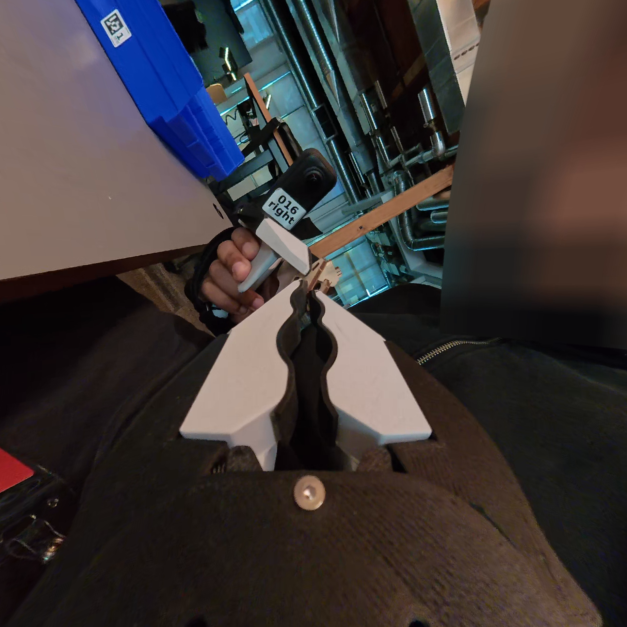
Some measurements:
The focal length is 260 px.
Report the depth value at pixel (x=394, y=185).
3.944 metres
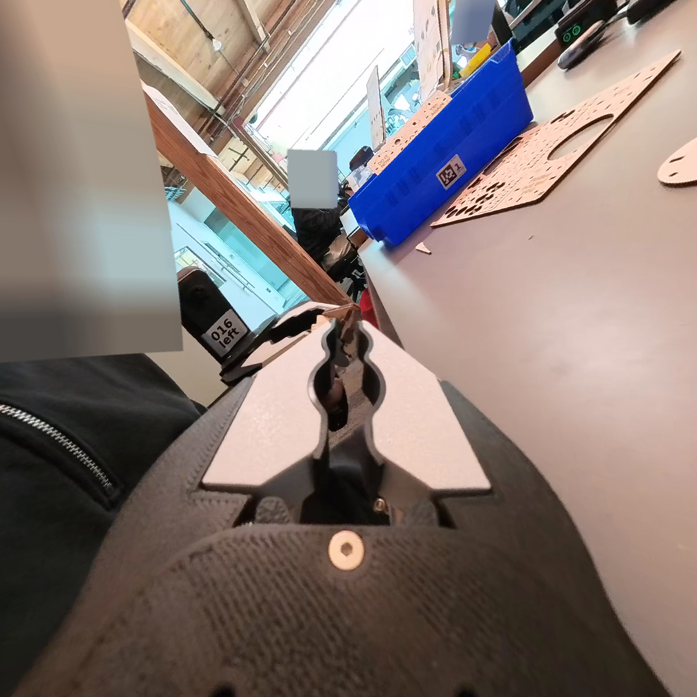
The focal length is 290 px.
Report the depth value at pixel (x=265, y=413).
0.081 metres
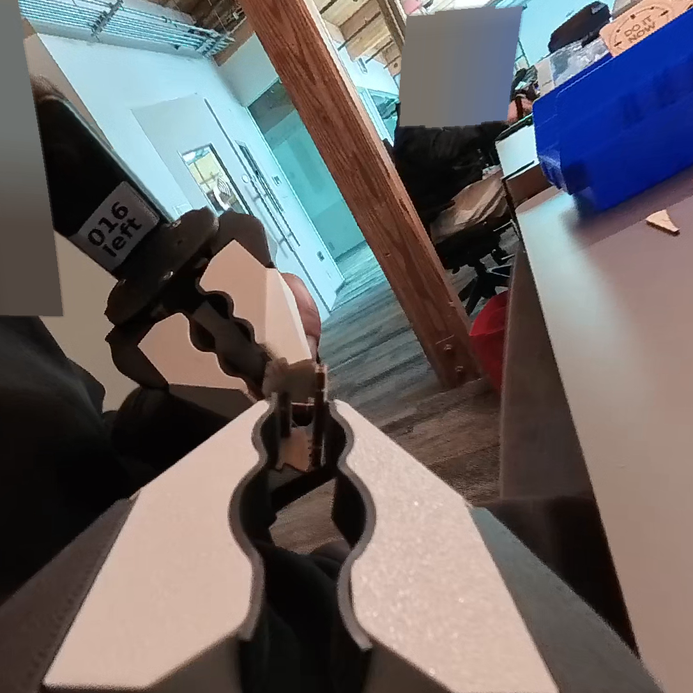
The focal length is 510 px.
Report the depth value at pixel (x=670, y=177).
0.481 metres
